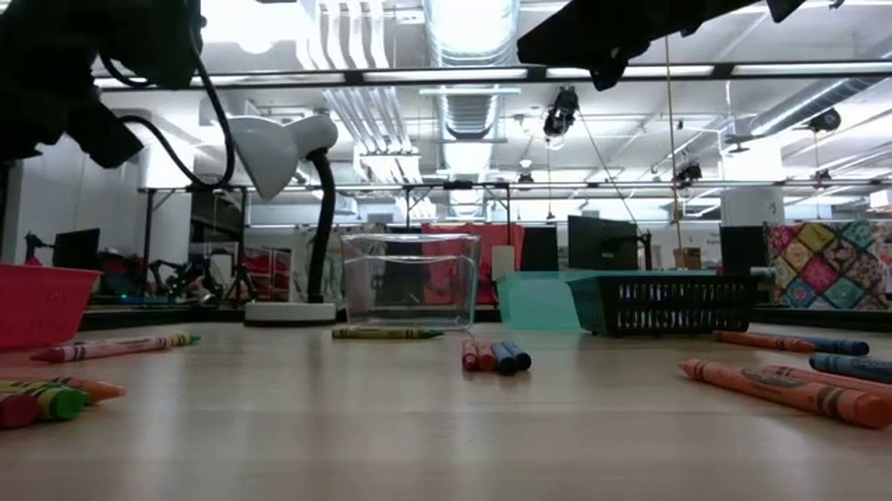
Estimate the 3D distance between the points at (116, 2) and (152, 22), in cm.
2.9
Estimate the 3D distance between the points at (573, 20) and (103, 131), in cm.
38.7
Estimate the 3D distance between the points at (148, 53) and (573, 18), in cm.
31.9
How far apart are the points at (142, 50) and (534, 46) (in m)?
0.292
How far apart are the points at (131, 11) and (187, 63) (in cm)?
4.8
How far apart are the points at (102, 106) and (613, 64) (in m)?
0.447
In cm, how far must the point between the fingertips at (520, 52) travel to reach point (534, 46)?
1.8
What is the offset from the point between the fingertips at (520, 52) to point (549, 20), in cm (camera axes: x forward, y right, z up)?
-2.1, 2.0, 1.6
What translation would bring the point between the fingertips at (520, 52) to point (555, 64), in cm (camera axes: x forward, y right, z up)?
1.0, 3.2, -0.6
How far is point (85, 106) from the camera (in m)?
0.358
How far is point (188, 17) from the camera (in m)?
0.350
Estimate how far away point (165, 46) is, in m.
0.337
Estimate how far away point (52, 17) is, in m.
0.335
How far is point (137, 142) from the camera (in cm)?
38.6
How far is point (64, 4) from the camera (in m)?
0.339
